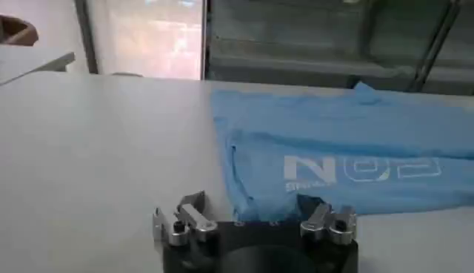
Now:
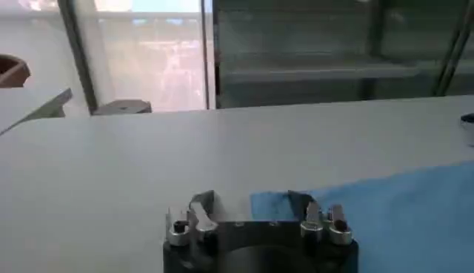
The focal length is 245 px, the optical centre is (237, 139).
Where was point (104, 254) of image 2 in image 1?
[81, 150]
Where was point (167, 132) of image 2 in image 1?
[144, 91]
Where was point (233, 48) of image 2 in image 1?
[230, 34]
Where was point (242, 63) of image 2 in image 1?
[235, 49]
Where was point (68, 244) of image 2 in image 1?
[60, 143]
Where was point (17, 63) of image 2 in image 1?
[26, 26]
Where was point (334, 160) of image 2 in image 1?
[262, 121]
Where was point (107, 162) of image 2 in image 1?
[94, 104]
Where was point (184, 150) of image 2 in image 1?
[152, 104]
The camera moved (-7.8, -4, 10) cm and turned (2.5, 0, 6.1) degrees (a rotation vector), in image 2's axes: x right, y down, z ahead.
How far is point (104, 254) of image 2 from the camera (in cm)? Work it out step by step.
Match in image 1: (81, 150)
Lens distortion: small
Without the rotation = (81, 150) rotated by (-2.5, 0, -6.1) degrees = (83, 177)
Shift in y = 177 - 254 = -77 px
Pixels from centre = 177 - 139 = 38 px
Depth = (focal length * move down - pixels from centre * move ahead) / shift = (245 * (-4) - 38 * 10) / (-77) = (-980 - 380) / (-77) = -1360 / (-77) = 17.7 cm
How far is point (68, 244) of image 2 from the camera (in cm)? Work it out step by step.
Match in image 1: (60, 143)
Lens distortion: small
Without the rotation = (60, 143) rotated by (-2.5, 0, -6.1) degrees = (61, 173)
Shift in y = 173 - 244 = -71 px
Pixels from centre = 173 - 139 = 34 px
Depth = (focal length * move down - pixels from centre * move ahead) / shift = (245 * (-4) - 34 * 10) / (-71) = (-980 - 340) / (-71) = -1320 / (-71) = 18.6 cm
